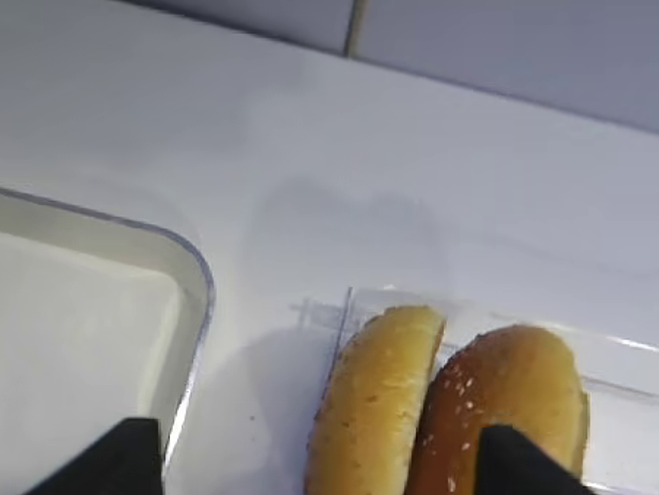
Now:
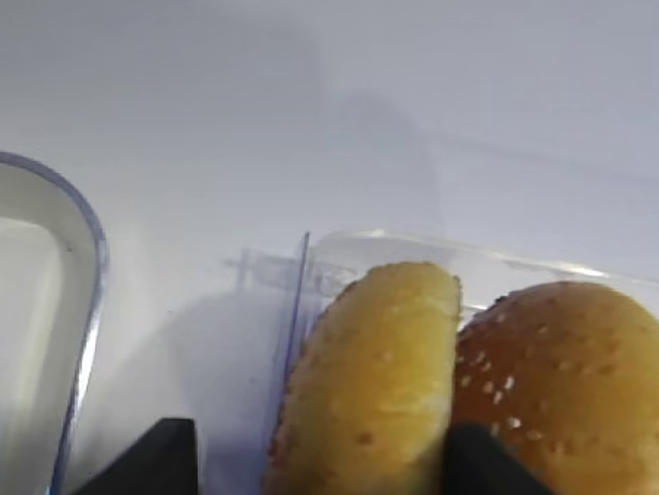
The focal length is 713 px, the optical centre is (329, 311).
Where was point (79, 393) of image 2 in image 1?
[189, 388]
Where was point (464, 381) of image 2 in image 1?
[446, 384]
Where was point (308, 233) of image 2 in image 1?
[350, 288]
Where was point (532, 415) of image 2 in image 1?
[479, 399]
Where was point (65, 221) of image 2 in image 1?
[185, 272]
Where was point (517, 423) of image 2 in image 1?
[470, 405]
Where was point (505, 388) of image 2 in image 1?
[467, 386]
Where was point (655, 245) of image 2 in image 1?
[617, 312]
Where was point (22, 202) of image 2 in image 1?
[158, 258]
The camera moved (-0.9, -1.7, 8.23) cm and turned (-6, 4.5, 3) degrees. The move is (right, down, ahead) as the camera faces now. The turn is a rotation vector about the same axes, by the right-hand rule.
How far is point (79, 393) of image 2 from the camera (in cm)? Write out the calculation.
In image 1: (189, 388)
Lens distortion: small
Corrected for the turn = (189, 388) rotated by (6, -4.5, -3) degrees = (133, 323)
Disparity in y = 323 - 393 = -70 px
Pixels from centre = 323 - 311 = 12 px
Depth = (focal length × move down - pixels from centre × move ahead) / disparity = (713 × (-1.7) - 12 × 8.23) / (-70) = (-1212.1 - 98.76) / (-70) = -1310.86 / (-70) = 18.7 cm
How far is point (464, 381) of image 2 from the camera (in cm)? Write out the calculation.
In image 1: (446, 384)
Lens distortion: small
Corrected for the turn = (446, 384) rotated by (6, -4.5, -3) degrees = (390, 304)
Disparity in y = 304 - 381 = -77 px
Pixels from centre = 304 - 311 = -7 px
Depth = (focal length × move down - pixels from centre × move ahead) / disparity = (713 × (-1.7) - (-7) × 8.23) / (-77) = (-1212.1 - (-57.61)) / (-77) = -1154.49 / (-77) = 15.0 cm
